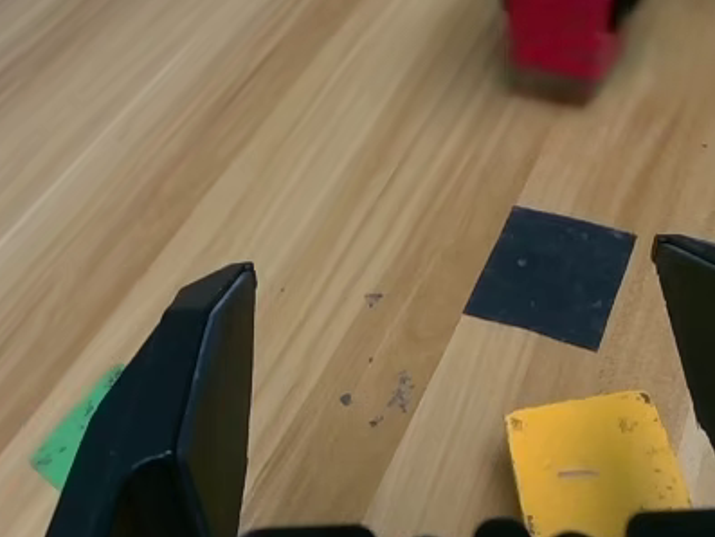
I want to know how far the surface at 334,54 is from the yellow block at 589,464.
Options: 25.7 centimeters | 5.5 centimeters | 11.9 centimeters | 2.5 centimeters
25.7 centimeters
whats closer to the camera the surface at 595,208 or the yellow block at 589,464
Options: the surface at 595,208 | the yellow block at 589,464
the yellow block at 589,464
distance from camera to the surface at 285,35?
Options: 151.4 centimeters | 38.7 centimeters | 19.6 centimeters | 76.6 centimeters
38.7 centimeters
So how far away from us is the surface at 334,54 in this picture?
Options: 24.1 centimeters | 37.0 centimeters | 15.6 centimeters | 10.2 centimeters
37.0 centimeters
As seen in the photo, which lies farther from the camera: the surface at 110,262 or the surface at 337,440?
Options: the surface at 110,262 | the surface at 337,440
the surface at 110,262
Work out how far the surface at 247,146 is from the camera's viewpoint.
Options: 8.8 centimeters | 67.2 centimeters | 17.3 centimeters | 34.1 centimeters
34.1 centimeters
